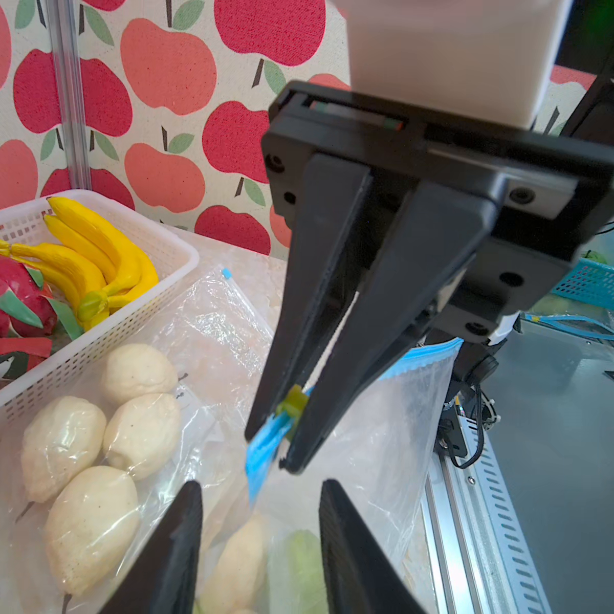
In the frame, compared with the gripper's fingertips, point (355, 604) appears lower.
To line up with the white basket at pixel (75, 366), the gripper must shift left.
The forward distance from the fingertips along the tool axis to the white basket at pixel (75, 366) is 9.4 inches.
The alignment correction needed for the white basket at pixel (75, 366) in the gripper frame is 8.0 inches left and 5.5 inches down.
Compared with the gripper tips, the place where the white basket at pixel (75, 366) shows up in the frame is higher.
